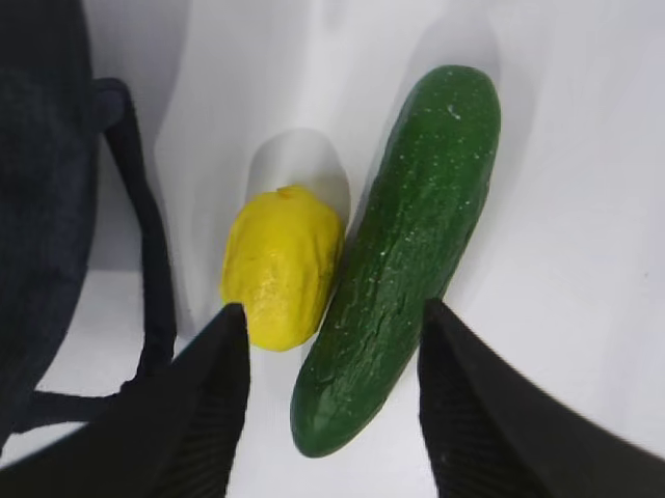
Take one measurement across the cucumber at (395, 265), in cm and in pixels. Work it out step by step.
Actual size ≈ 17.1 cm
Endpoints: (314, 457), (479, 70)
Size in the image = √((479 - 314)² + (457 - 70)²) = 421 px
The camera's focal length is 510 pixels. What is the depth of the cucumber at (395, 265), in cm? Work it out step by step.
Distance = focal length · actual size / size in the image = 510 · 17.1 / 421 = 20.7 cm
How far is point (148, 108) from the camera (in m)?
0.254
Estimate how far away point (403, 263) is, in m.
0.199
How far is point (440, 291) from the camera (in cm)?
20.7
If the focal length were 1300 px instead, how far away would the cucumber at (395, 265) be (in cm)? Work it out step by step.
Distance = focal length · actual size / size in the image = 1300 · 17.1 / 421 = 52.8 cm
